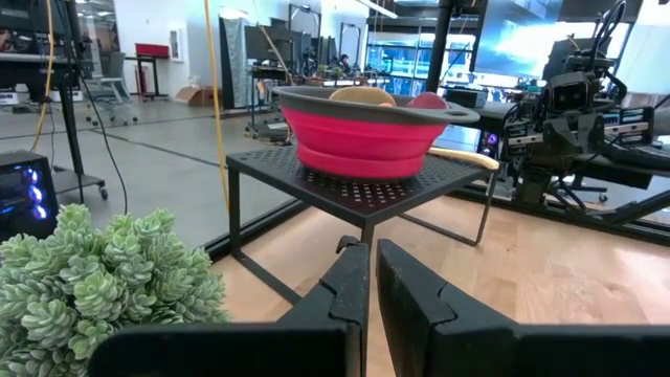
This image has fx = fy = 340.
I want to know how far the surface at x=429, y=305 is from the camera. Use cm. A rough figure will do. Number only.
6
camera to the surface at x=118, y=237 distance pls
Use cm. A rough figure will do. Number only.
20
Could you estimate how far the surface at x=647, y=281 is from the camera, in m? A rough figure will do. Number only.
0.48
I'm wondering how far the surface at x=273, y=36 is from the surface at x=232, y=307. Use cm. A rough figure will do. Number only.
542
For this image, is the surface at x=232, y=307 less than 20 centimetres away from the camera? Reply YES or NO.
NO
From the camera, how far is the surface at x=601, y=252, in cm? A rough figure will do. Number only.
55
